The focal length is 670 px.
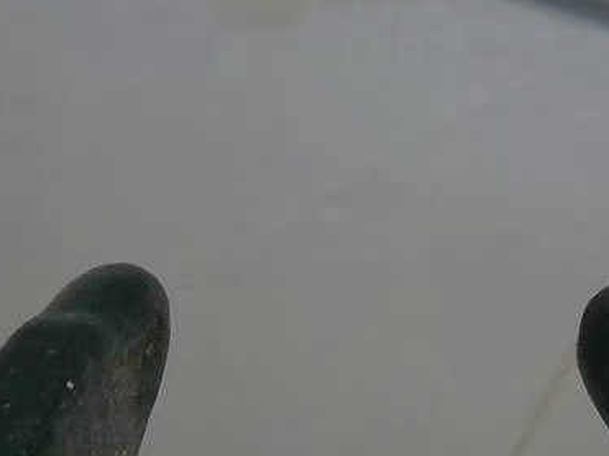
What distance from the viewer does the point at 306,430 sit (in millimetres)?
471

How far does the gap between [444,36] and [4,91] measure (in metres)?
0.23

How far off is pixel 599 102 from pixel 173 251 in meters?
0.25

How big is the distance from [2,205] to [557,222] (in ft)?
1.04

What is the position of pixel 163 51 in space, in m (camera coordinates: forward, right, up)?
(0.330, -0.070, 0.087)

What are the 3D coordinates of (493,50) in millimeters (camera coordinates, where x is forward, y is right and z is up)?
(313, 89, 84)

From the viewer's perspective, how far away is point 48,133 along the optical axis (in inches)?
14.23

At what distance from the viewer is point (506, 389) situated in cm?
43.2

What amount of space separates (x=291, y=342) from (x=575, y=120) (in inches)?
8.52

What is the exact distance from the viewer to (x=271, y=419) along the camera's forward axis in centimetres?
46.7

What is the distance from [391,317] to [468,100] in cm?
14.6

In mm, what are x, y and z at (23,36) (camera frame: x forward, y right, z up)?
(333, -139, 95)

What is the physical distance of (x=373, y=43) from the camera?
31.7cm

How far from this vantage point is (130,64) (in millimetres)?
336

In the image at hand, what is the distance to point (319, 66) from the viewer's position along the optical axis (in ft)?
1.07

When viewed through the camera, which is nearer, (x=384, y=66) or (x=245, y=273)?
(x=384, y=66)

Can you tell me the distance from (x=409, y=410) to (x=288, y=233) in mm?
163

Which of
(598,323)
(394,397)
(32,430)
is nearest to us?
(32,430)

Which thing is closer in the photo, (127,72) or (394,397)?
(127,72)

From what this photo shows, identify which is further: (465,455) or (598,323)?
(465,455)

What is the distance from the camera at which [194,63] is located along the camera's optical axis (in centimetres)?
33.2

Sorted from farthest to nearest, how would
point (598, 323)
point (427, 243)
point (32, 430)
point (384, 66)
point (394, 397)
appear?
point (394, 397)
point (427, 243)
point (384, 66)
point (598, 323)
point (32, 430)

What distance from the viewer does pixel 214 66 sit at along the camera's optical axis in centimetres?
33.2
